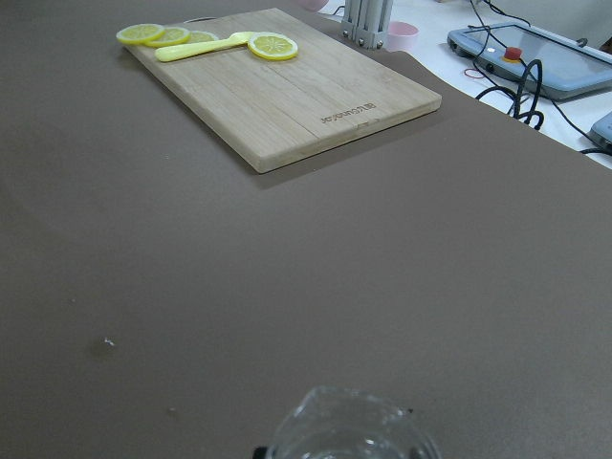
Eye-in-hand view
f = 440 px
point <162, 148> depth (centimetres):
40.3
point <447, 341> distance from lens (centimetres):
27.2
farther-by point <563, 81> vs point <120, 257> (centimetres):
46.4
